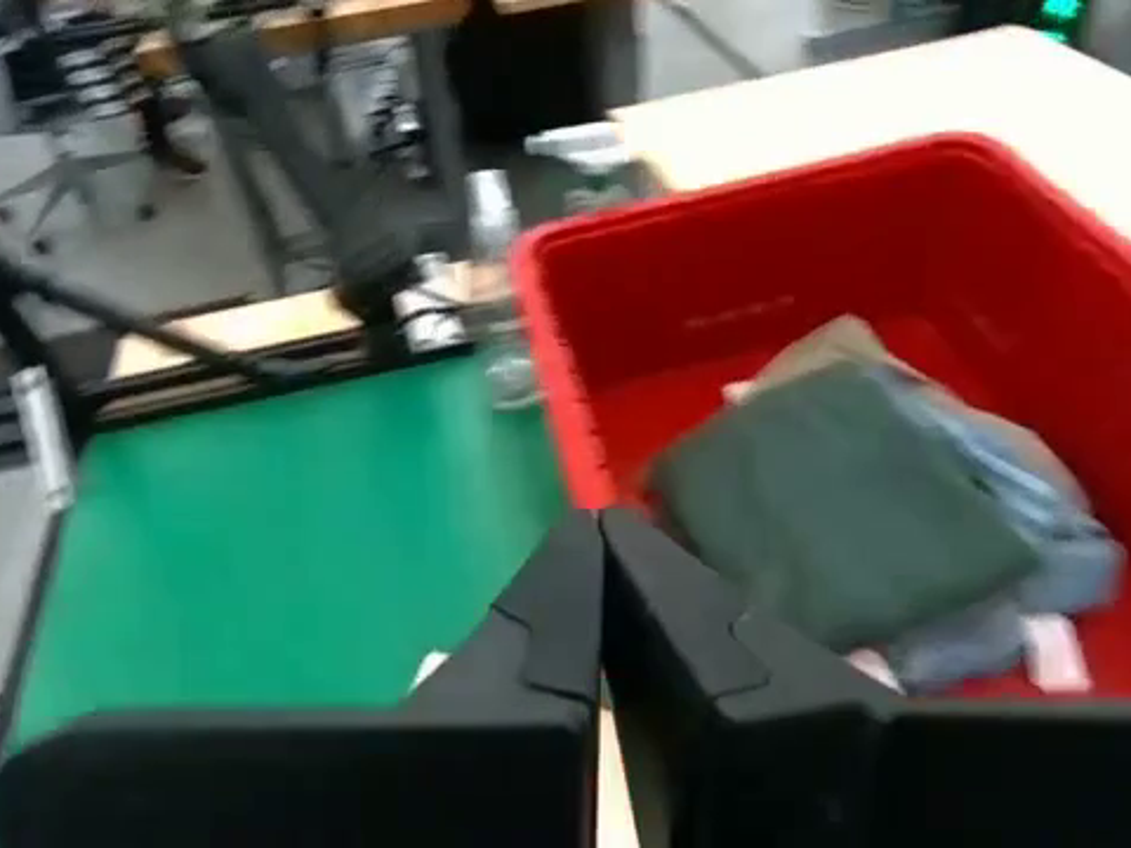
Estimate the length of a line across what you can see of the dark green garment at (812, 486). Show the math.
True span ~ 21.4 cm
Endpoints: (745, 403), (923, 623)
Apparent span = sqrt((923 - 745)**2 + (623 - 403)**2) = 283 px
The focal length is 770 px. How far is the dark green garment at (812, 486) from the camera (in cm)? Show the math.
Distance from the camera = focal length * true span / apparent span = 770 * 21.4 / 283 = 58.2 cm
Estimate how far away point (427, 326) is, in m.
0.96
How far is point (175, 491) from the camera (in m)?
0.84
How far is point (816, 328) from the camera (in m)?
0.81
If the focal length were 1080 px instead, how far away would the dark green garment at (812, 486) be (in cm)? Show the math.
Distance from the camera = focal length * true span / apparent span = 1080 * 21.4 / 283 = 81.7 cm
